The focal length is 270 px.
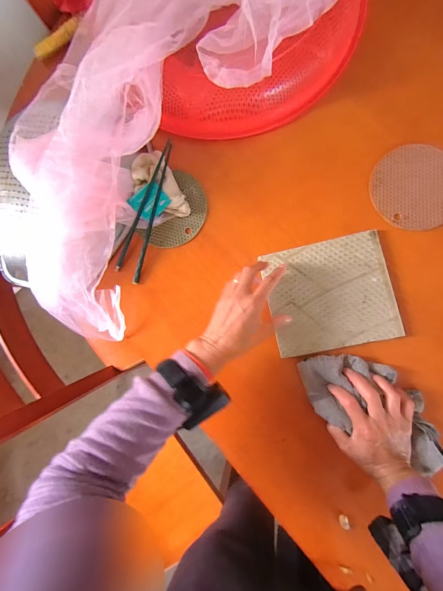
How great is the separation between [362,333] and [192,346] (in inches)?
10.52

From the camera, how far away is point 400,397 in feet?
1.287

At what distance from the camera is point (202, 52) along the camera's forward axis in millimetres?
419

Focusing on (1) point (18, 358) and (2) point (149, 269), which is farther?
(1) point (18, 358)

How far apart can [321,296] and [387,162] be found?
250mm

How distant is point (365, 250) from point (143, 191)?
1.256 feet

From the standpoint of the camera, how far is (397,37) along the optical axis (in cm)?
50.8

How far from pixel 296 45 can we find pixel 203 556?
84.7 centimetres

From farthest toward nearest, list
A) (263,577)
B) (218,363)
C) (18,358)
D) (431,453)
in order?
(18,358) > (263,577) > (431,453) > (218,363)

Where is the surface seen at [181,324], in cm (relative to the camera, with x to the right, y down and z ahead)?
(-7.0, 5.0, 47.5)

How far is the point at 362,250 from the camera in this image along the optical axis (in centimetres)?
43.6

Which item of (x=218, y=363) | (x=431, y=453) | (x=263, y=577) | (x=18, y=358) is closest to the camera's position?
(x=218, y=363)

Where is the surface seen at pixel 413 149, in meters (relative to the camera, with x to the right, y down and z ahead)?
(0.316, -0.240, 0.449)

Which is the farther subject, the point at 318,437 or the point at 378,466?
the point at 318,437

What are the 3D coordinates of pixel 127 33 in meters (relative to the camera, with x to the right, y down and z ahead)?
(-0.136, -0.381, 0.398)

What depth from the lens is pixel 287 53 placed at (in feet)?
1.377

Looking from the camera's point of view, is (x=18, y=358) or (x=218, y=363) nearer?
(x=218, y=363)

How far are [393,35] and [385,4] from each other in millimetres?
67

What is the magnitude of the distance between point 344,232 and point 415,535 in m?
0.403

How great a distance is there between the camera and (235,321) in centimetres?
36.4

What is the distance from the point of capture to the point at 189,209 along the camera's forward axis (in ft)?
1.569

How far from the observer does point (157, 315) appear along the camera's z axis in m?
0.480

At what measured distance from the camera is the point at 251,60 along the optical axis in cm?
37.8
